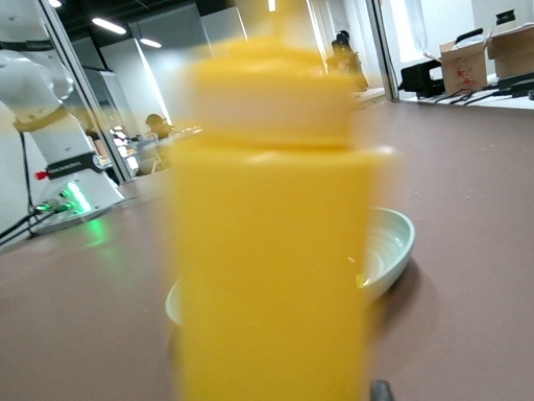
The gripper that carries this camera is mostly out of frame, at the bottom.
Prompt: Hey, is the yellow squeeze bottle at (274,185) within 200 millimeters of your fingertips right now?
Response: Yes

